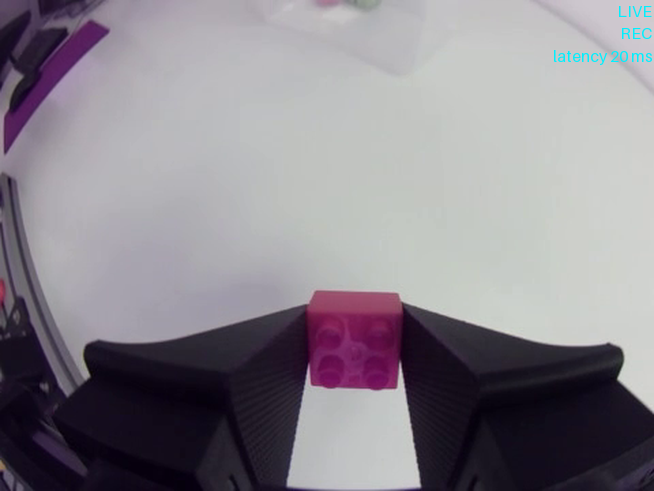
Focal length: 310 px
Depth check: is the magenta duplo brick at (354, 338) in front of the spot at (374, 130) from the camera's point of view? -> Yep
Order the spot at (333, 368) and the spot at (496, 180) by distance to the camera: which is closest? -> It looks like the spot at (333, 368) is nearer.
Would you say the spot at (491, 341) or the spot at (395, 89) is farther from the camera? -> The spot at (395, 89), by depth.
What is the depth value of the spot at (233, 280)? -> It's 24.2 cm away.
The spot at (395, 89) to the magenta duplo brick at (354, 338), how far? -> ~27.4 cm
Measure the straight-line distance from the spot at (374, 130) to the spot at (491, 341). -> 25.0 cm or so.
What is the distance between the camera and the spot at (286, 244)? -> Looks like 24.6 cm.
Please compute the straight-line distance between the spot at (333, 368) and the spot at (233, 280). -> About 16.5 cm.
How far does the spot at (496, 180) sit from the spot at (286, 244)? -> They're about 19.3 cm apart.
